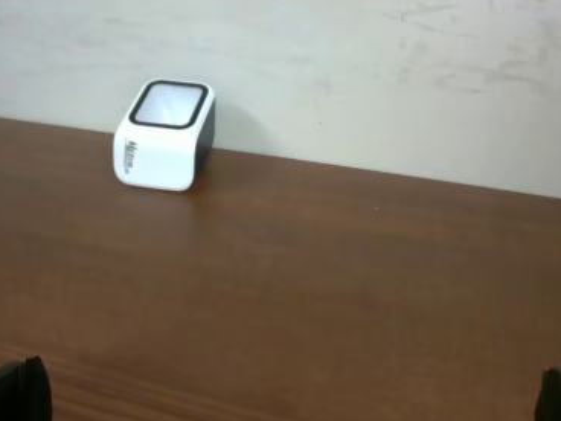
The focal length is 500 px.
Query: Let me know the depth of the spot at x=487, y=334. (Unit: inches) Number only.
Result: 14.7
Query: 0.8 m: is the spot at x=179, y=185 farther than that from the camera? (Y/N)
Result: N.
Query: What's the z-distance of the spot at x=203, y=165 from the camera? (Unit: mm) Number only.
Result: 606
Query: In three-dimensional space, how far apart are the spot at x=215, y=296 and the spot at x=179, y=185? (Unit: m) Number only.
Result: 0.182
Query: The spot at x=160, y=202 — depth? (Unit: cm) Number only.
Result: 52.1
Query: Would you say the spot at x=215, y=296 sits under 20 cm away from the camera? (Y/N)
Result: N.
